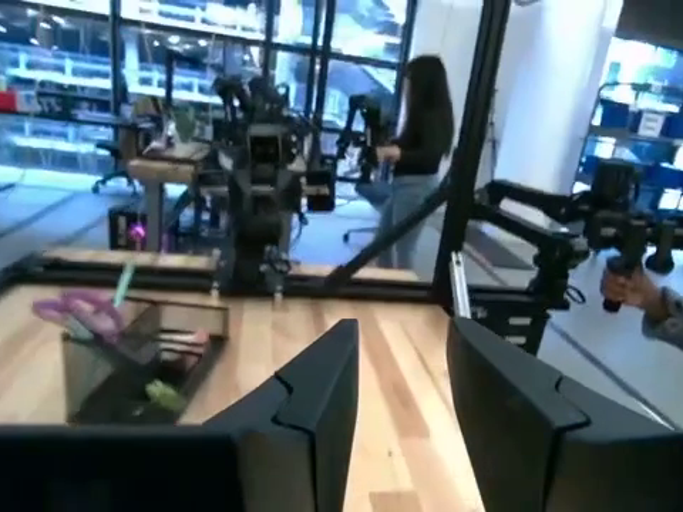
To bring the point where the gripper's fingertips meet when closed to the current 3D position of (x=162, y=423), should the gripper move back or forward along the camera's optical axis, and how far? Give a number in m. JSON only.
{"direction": "forward", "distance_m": 0.359}

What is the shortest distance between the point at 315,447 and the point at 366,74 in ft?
13.317

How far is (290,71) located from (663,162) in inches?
144.77

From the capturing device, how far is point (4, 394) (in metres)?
0.499

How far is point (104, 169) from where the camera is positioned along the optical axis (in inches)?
167.89

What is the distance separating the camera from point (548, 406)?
0.063 meters

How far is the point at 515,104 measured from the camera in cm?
374.3

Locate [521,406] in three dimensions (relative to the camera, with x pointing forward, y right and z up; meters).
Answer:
(0.067, 0.027, -0.022)

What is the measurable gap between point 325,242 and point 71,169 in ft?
8.457

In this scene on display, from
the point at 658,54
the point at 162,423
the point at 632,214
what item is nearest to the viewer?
the point at 162,423

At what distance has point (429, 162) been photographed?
7.683 feet

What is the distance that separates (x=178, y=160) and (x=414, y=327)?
1.703 m

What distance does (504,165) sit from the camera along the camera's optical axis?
3865 mm

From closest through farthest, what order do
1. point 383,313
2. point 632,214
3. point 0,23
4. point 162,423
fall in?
point 162,423
point 383,313
point 632,214
point 0,23

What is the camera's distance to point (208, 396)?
53.5cm

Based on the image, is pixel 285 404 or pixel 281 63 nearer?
pixel 285 404

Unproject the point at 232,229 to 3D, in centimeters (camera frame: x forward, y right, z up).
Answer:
(77.9, -18.0, 4.4)

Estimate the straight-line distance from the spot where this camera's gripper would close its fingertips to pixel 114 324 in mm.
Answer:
430

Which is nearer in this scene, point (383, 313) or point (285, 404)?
point (285, 404)

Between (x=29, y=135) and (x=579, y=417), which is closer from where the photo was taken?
(x=579, y=417)

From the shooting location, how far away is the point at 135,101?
11.962 ft

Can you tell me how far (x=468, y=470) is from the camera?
1.531 feet

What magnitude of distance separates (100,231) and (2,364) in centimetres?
327.5

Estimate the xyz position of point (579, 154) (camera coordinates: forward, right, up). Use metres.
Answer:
(4.001, 2.130, 0.909)

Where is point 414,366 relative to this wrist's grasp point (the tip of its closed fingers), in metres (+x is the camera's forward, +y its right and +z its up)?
(0.546, 0.090, -0.138)

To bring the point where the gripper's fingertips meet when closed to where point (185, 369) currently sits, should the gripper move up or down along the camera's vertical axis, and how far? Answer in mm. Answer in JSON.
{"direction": "down", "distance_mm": 111}

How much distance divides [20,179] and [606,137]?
5.435 meters
